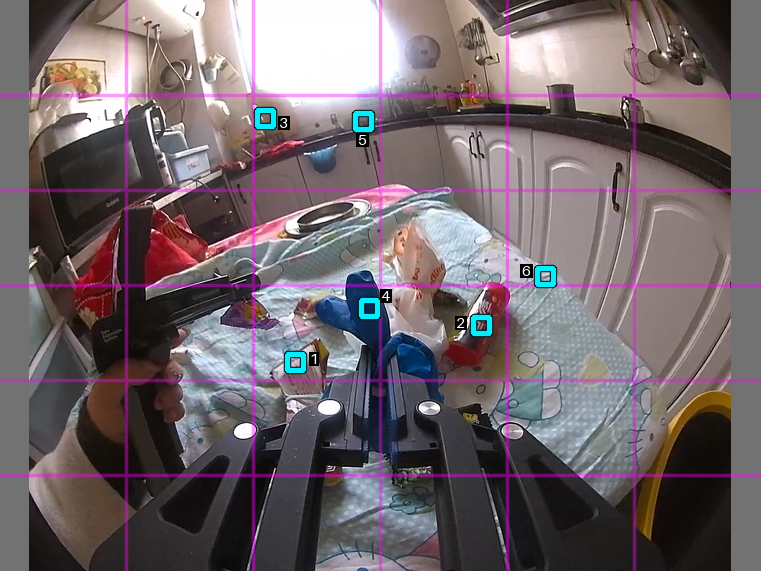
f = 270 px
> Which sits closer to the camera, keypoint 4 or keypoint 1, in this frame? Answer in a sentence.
The closer one is keypoint 4.
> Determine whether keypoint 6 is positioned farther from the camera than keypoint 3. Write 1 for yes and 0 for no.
0
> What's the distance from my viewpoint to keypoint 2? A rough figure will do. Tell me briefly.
Depth: 220 mm.
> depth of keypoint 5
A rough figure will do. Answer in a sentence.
That's 1644 mm.
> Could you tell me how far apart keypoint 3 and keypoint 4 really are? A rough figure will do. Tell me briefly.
Looks like 2088 mm.
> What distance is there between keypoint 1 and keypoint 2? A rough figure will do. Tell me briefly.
approx 162 mm
